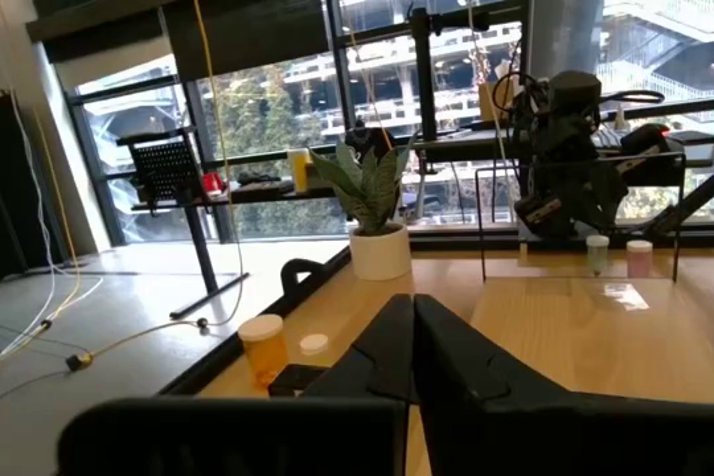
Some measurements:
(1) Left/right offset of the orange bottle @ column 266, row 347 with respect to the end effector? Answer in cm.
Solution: left by 12.0 centimeters
